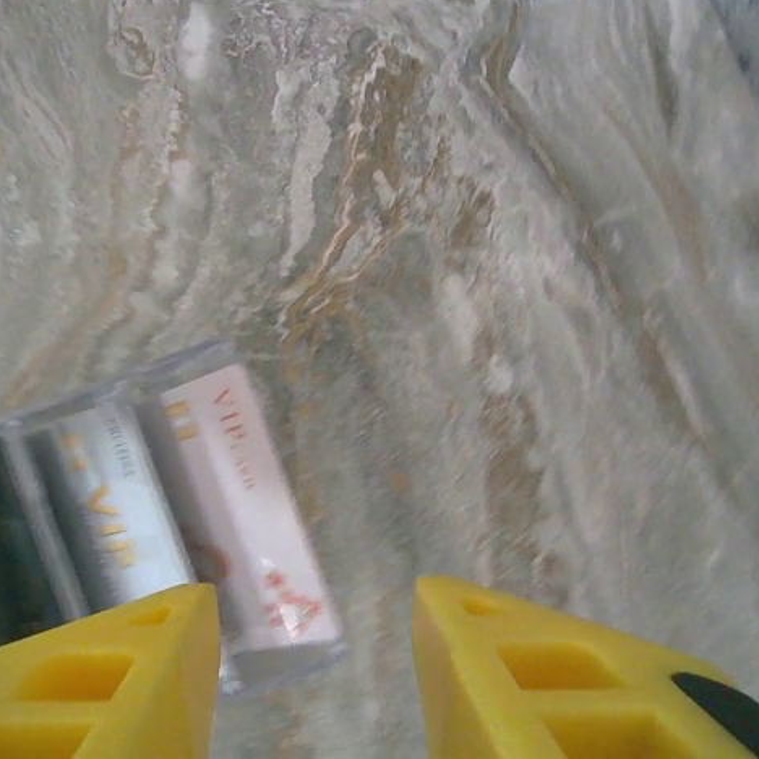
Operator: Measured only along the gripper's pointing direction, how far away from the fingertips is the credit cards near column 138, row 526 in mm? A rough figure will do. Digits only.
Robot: 83
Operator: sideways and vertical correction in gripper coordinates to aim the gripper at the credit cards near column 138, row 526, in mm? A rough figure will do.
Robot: 52 to the left, 51 down
